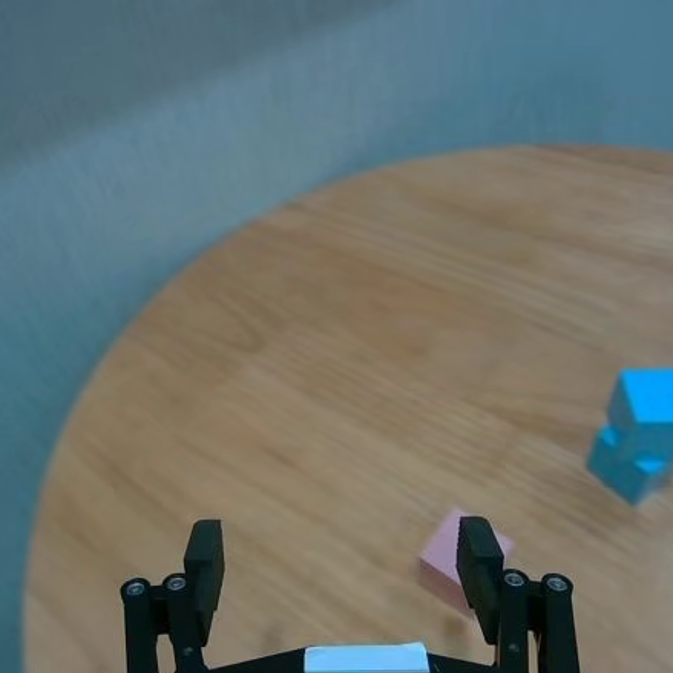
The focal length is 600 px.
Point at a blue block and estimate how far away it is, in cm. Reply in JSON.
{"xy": [658, 411], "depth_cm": 25.6}
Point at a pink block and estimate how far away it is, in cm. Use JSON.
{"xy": [437, 563], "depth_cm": 25.7}
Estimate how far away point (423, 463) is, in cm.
32.5
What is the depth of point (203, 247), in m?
0.489
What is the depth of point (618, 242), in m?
0.416
